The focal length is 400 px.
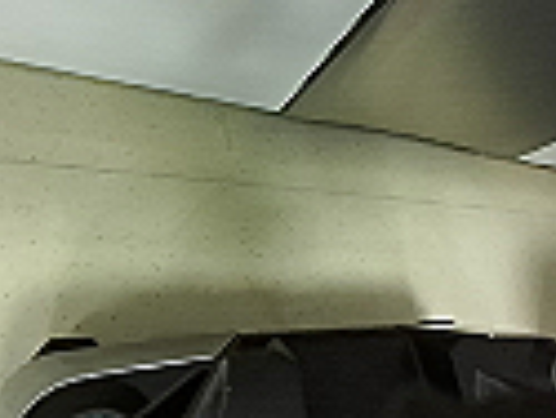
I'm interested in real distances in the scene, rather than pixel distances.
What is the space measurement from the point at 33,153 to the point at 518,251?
1067 mm

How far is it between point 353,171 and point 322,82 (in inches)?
10.99

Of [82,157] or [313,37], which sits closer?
[313,37]

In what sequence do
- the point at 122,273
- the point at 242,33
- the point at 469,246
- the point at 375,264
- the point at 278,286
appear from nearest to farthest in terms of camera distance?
the point at 242,33 → the point at 122,273 → the point at 278,286 → the point at 375,264 → the point at 469,246

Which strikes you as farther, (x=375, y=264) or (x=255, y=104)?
(x=375, y=264)

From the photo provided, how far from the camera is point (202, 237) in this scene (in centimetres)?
66.3

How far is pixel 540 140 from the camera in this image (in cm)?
86.5

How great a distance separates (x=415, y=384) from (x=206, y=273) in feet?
1.128

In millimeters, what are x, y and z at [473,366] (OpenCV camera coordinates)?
(224, 181, 459)

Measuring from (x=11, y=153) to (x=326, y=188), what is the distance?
1.730 ft

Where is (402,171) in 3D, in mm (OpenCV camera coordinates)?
(282, -86, 911)

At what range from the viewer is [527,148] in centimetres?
90.2

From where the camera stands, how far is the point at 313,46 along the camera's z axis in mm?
538

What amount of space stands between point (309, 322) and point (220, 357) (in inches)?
15.06

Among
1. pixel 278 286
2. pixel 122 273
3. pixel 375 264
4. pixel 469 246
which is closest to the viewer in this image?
pixel 122 273

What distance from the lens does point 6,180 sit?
0.570 m

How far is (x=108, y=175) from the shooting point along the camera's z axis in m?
0.629

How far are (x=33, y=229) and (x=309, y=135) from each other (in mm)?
509

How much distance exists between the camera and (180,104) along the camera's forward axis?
71.6 cm

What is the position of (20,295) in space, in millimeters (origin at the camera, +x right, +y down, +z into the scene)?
(-338, 114, 535)

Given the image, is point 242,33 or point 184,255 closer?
point 242,33

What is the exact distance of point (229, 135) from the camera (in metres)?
0.740

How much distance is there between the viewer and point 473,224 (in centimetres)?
96.7
